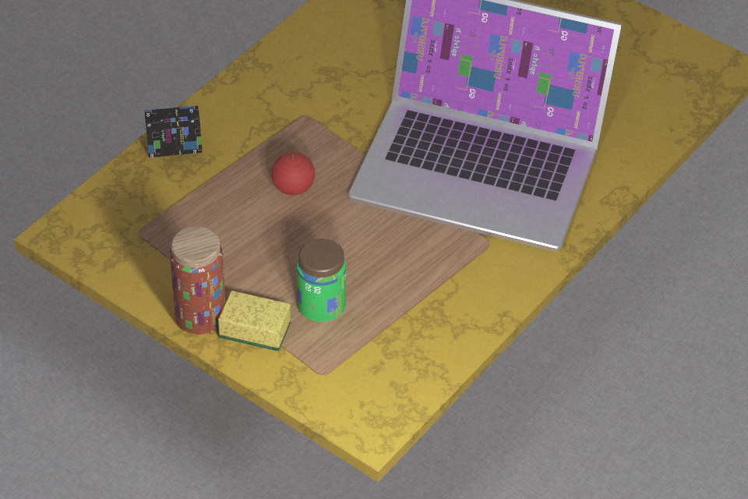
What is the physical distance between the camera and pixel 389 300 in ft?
9.305

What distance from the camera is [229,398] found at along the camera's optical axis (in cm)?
371.8

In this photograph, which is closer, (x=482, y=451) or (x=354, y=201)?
(x=354, y=201)

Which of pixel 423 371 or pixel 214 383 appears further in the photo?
pixel 214 383

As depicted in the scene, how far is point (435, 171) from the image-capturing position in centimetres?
299.2

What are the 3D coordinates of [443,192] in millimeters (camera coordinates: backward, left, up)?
(-2964, -102, 84)

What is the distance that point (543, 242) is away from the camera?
114.09 inches

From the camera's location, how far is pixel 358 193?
116.50 inches

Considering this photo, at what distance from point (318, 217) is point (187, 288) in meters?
0.297

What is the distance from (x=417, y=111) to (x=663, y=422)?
931mm

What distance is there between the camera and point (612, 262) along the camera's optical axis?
3958 millimetres

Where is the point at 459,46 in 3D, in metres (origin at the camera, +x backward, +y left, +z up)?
(-3.027, -0.127, 0.303)

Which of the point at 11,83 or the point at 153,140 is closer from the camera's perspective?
the point at 153,140

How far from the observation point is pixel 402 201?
2950 millimetres

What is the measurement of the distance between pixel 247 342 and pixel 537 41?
2.089ft

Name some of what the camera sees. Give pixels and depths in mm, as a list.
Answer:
- box (173,131): 2992 mm
- sponge (254,320): 2755 mm

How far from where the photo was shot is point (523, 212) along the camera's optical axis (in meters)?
2.938

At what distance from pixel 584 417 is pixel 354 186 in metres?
0.929
